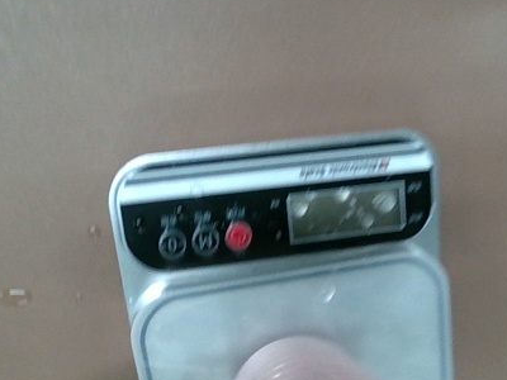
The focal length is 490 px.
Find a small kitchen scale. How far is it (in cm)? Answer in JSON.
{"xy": [261, 243], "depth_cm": 21.6}
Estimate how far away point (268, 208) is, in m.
0.212
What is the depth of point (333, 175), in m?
0.214
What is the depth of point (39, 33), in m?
0.204
